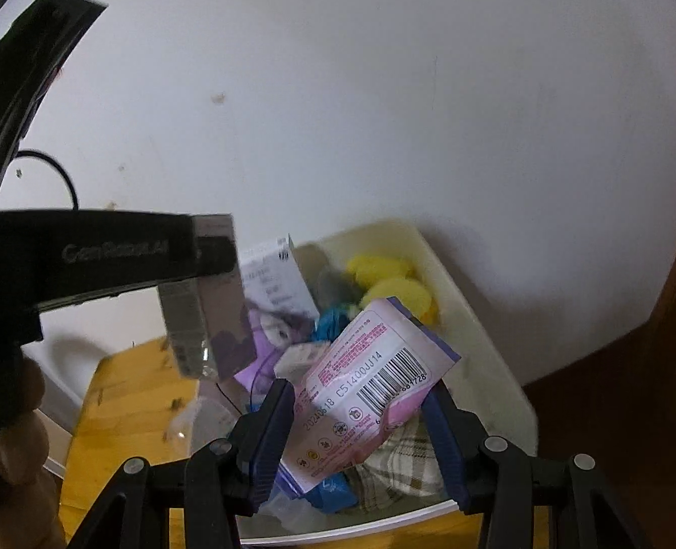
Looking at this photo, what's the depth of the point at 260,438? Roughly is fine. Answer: Around 8 cm.
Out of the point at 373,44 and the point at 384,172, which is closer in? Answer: the point at 373,44
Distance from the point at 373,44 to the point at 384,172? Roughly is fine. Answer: About 17 cm, straight-line.
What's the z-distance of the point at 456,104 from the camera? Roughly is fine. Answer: The depth is 33 cm.
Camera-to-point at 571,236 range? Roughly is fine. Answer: Estimated at 46 cm.
